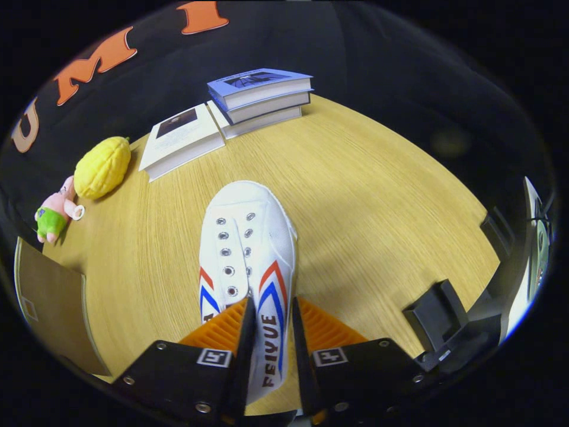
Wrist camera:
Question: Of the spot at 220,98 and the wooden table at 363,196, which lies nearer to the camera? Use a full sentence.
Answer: Out of the spot at 220,98 and the wooden table at 363,196, closest to the camera is the wooden table at 363,196.

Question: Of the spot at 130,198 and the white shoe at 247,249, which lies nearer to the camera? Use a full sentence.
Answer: Out of the spot at 130,198 and the white shoe at 247,249, closest to the camera is the white shoe at 247,249.

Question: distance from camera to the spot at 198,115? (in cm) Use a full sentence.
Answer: Seen from the camera, the spot at 198,115 lies at a depth of 36.4 cm.

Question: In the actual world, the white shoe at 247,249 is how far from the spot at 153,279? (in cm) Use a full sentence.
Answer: The distance separating the white shoe at 247,249 and the spot at 153,279 is roughly 14.3 cm.

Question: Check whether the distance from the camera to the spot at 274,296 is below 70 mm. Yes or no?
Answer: No

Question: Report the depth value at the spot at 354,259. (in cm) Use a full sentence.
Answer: From the viewpoint of this photo, the spot at 354,259 is 17.3 cm away.

